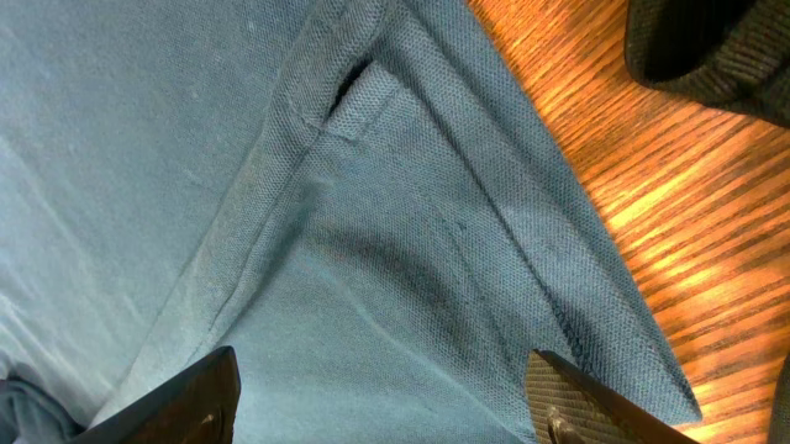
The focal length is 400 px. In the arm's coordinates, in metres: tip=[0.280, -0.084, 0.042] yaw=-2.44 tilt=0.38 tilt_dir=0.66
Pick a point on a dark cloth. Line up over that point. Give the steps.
Dark cloth: at (715, 45)
Where the gripper would land: (444, 271)
Offset right in the picture ~ 0.054 m
Offset up in the picture ~ 0.071 m
Picture right, in the arm's axes = (cos(yaw), sin(yaw)) = (cos(-2.44), sin(-2.44)) = (-0.764, -0.645)
Picture up, in the arm's axes = (-sin(yaw), cos(yaw)) = (0.645, -0.764)
Move = offset right * picture right + offset up * picture up = 0.054 * (-0.764, -0.645) + 0.071 * (0.645, -0.764) = (0.005, -0.089) m
New position = tip + move = (0.280, -0.084) + (0.005, -0.089) = (0.285, -0.173) m
Length of the move = sqrt(0.005**2 + (-0.089)**2) = 0.089 m
Lined up before the move (within 0.02 m)? 0.089 >= 0.02, so no
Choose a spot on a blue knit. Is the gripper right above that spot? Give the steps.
Blue knit: at (369, 247)
Where the gripper would land: (444, 271)
Offset right in the picture ~ -0.028 m
Offset up in the picture ~ 0.004 m
Picture right, in the arm's axes = (cos(yaw), sin(yaw)) = (cos(-2.44), sin(-2.44)) = (-0.764, -0.645)
Picture up, in the arm's axes = (-sin(yaw), cos(yaw)) = (0.645, -0.764)
Move = offset right * picture right + offset up * picture up = -0.028 * (-0.764, -0.645) + 0.004 * (0.645, -0.764) = (0.024, 0.015) m
New position = tip + move = (0.280, -0.084) + (0.024, 0.015) = (0.304, -0.069) m
Length of the move = sqrt(0.024**2 + 0.015**2) = 0.028 m
Lined up (within 0.02 m)? 0.028 >= 0.02, so no
